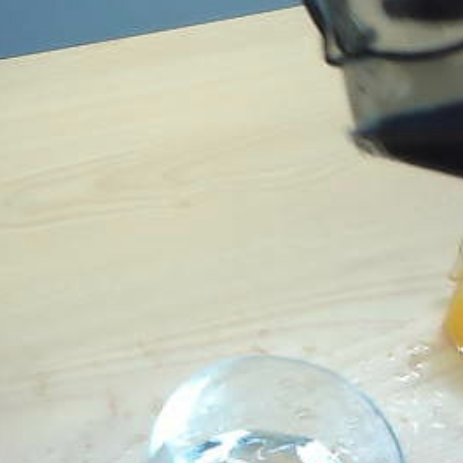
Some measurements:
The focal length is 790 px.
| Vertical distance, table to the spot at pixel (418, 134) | 240 millimeters |
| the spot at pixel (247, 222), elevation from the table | 0 millimeters |
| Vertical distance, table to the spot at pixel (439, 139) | 242 millimeters |
